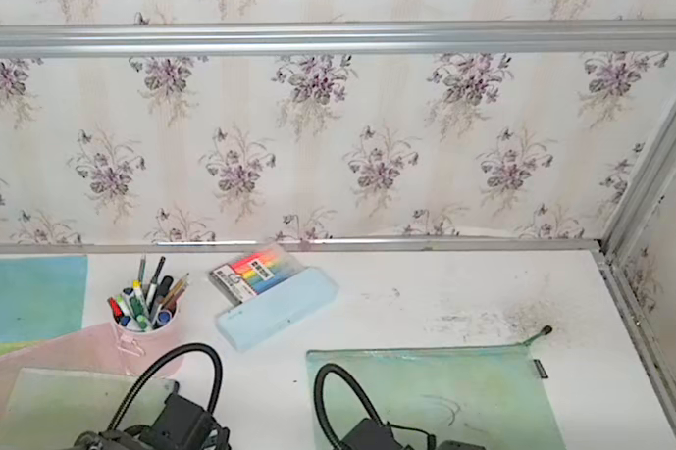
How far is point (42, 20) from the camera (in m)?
0.970
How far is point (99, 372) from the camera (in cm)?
104.6
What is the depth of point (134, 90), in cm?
105.9
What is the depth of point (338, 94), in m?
1.083
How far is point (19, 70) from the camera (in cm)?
102.9
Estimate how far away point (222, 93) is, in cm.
107.7
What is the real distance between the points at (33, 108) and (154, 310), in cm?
36.8
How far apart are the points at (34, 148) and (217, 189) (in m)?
0.296
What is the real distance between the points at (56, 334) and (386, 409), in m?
0.516
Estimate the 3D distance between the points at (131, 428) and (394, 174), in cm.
66.0
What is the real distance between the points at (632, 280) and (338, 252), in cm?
51.4
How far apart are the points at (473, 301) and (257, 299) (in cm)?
35.4
